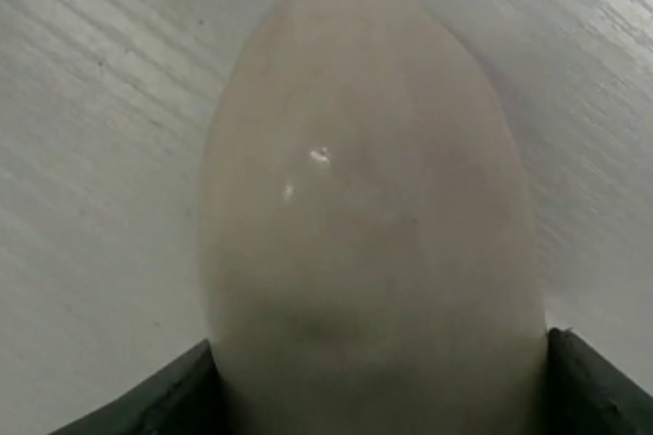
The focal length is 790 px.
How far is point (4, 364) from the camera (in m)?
0.175
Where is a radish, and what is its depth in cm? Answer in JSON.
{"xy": [370, 252], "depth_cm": 10.7}
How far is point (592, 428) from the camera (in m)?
0.103
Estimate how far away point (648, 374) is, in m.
0.170
